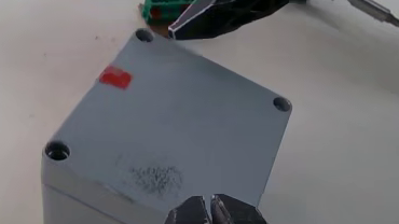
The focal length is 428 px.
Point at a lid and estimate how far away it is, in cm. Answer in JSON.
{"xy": [186, 127], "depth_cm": 15.7}
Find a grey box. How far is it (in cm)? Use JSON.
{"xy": [88, 219], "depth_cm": 15.4}
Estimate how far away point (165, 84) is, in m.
0.165
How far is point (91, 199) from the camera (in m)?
0.142
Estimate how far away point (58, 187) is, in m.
0.144
